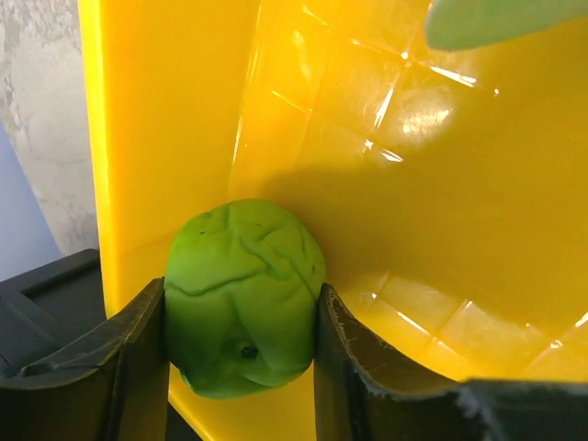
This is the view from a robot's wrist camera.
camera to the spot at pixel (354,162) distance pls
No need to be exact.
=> 14 centimeters
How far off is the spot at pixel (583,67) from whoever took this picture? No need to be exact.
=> 9 centimeters
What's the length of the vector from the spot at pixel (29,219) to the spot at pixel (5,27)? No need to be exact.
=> 21 centimeters
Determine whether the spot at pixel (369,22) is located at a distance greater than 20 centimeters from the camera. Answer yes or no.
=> no
